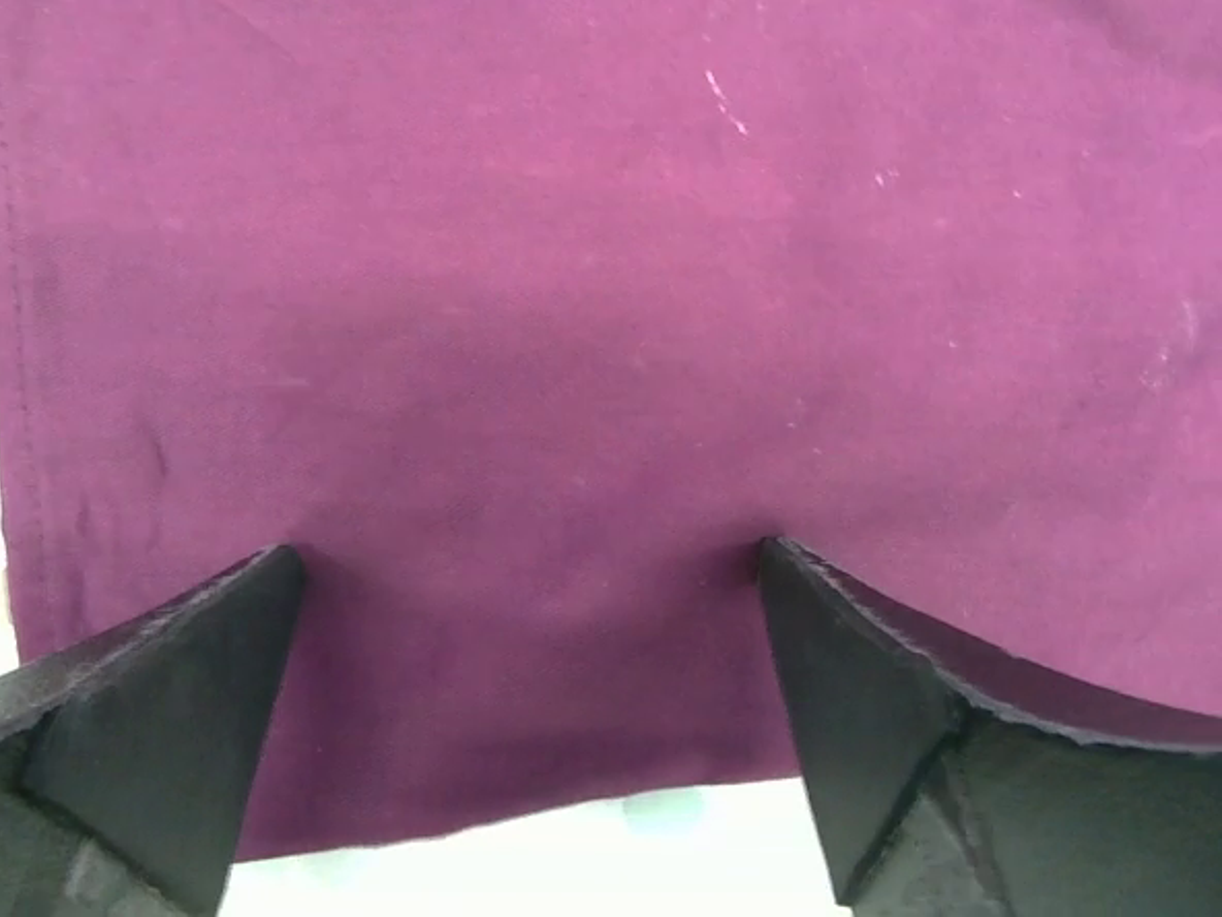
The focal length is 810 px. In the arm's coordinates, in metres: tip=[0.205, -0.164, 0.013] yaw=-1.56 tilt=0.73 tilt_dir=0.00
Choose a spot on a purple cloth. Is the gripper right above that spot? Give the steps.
Purple cloth: pixel (512, 267)
Where the gripper would land: (530, 557)
Error right in the image ≈ -0.003 m
Error up in the image ≈ 0.053 m
Image right, in the arm's axes = (cos(yaw), sin(yaw)) = (cos(-1.56), sin(-1.56)) = (0.011, -1.000)
Image up, in the arm's axes = (-sin(yaw), cos(yaw)) = (1.000, 0.011)
Move = error right * image right + error up * image up = -0.003 * (0.011, -1.000) + 0.053 * (1.000, 0.011) = (0.053, 0.004) m
Goal = tip + move = (0.205, -0.164) + (0.053, 0.004) = (0.258, -0.160) m
Length of the move = sqrt(0.053^2 + 0.004^2) = 0.053 m
Lined up (within 0.02 m)? 0.053 >= 0.02, so no
